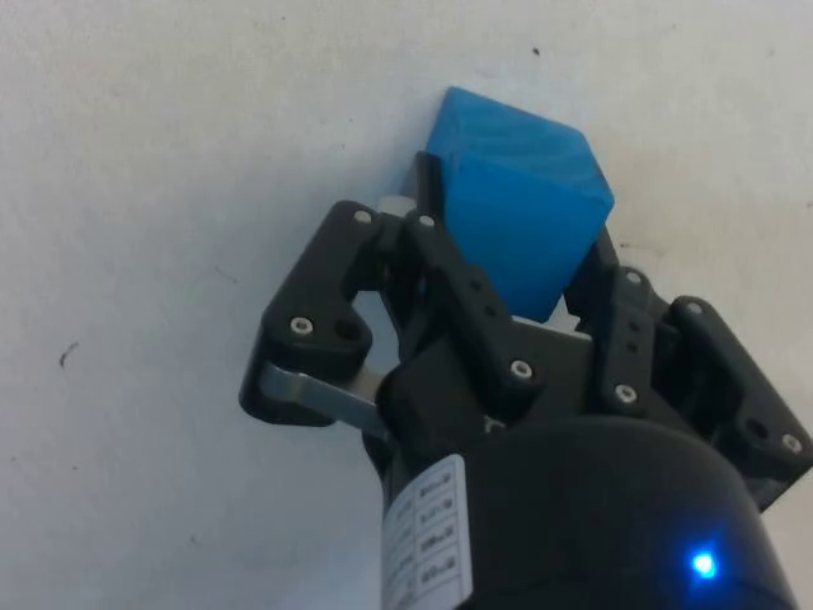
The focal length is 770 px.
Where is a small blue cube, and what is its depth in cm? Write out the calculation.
Position in the image: (518, 210)
Endpoints: (429, 179), (593, 240)
Apparent size = √((593 − 429)² + (240 − 179)²) = 175 px
Real size ≈ 5.1 cm
Distance = focal length × real size ÷ apparent size = 770 × 5.1 ÷ 175 = 22.4 cm
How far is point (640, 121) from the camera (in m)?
0.264
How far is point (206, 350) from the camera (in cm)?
31.6
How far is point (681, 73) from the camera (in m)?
0.254
